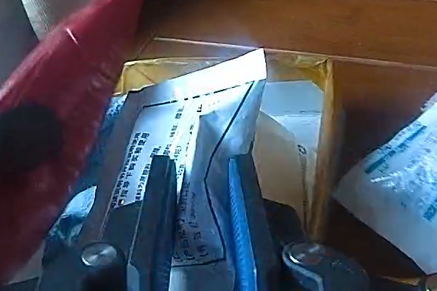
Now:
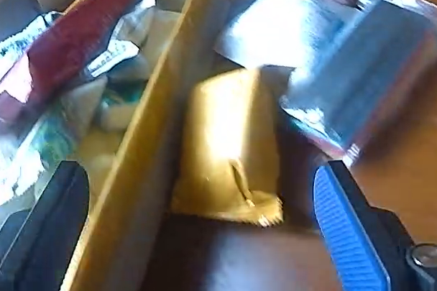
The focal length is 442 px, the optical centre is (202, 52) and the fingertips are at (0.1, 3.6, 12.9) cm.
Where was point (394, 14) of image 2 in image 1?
out of view
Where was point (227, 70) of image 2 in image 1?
[357, 235]
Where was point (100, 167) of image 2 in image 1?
out of view
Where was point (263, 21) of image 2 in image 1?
[421, 178]
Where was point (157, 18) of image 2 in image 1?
[260, 142]
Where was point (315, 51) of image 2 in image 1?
out of view
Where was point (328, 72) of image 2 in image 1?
out of view
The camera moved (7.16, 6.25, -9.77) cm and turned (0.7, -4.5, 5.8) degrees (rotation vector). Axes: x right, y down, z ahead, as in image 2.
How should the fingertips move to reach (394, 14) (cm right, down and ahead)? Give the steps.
In image 1: out of view, so can't triangulate
Estimated depth ≈ 20.6 cm
Right of the camera ≈ 9.7 cm
Down from the camera ≈ -1.9 cm
Offset = (right, down, depth) − fingertips = (9.7, -1.9, 20.6) − (0.1, 3.6, 12.9) = (9.6, -5.5, 7.7) cm
Is that point where the fingertips would close? no
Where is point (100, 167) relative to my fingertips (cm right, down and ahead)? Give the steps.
In image 1: out of view, so can't triangulate
Estimated depth ≈ 20.2 cm
Right of the camera ≈ -4.8 cm
Down from the camera ≈ 5.5 cm
Offset = (right, down, depth) − fingertips = (-4.8, 5.5, 20.2) − (0.1, 3.6, 12.9) = (-4.9, 1.9, 7.3) cm
Is that point where the fingertips would close? no
